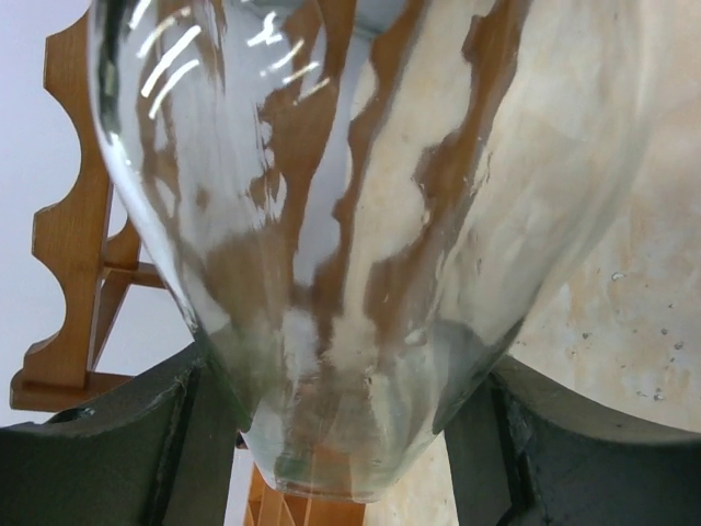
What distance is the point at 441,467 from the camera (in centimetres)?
30.5

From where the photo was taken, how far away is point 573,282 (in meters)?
0.229

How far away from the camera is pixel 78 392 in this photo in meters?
0.310

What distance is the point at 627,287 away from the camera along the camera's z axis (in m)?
0.200

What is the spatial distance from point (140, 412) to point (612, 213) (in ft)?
0.691

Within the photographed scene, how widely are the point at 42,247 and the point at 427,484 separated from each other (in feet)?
0.931

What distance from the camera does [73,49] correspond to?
0.236 metres

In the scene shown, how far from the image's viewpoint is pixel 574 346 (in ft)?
0.727

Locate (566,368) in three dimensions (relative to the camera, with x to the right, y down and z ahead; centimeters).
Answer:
(10.2, 5.0, 22.3)

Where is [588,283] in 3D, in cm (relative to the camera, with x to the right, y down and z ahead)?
(11.0, 0.9, 22.0)

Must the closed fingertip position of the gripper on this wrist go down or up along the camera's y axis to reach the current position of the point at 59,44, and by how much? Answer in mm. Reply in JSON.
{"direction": "up", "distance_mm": 131}

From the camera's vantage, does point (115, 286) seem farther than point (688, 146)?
Yes

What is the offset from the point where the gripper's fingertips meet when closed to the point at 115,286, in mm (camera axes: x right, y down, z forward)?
(-226, 4, 306)

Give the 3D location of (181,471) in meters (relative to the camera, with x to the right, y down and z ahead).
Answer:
(-0.029, 0.035, 0.079)

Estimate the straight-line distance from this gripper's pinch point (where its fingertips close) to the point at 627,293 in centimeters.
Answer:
12.9

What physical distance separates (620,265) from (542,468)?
0.169 metres

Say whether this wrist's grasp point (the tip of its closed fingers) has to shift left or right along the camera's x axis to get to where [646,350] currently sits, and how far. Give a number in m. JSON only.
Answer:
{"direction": "right", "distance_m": 0.119}

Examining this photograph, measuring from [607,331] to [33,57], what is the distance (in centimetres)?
65.8

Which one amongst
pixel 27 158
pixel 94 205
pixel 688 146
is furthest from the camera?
pixel 27 158

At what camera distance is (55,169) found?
56.1 centimetres

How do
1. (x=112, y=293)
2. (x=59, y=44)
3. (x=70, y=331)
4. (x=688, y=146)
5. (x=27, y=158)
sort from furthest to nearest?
(x=27, y=158), (x=112, y=293), (x=70, y=331), (x=59, y=44), (x=688, y=146)

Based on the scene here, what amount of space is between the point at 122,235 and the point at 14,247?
0.173 metres

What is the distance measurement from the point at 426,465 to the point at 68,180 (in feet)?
1.715

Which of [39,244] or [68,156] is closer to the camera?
[39,244]

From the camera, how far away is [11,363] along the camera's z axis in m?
0.545

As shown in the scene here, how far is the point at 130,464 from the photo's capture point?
6.1 cm

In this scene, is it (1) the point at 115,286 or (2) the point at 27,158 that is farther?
(2) the point at 27,158
